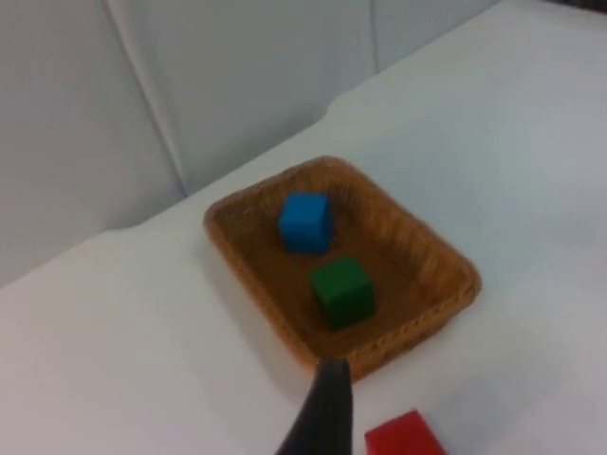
Out of the green cube at (342, 286) and the basket at (424, 282), which is larger in reality?
Options: the basket | the green cube
Answer: the basket
Answer right or left: where is the red cube at (405, 435) relative to the blue cube at (306, 220) in the photo?
Options: left | right
Answer: right
To get to the basket at (424, 282), must the blue cube at (306, 220) move right or left in the picture?
Options: left | right
Answer: right
Measured from the camera's view, what's the offset of the basket at (424, 282) from the green cube at (342, 286) in left/right, up/down and forward/back?
Options: left 89 mm, up 1 mm, forward 48 mm | right 89 mm, up 1 mm, forward 48 mm
Answer: right 89 mm, up 1 mm, forward 48 mm
Direction in the image for moving the red cube at (405, 435) to the blue cube at (306, 220)? Answer up or down.
Options: down | up
Answer: up
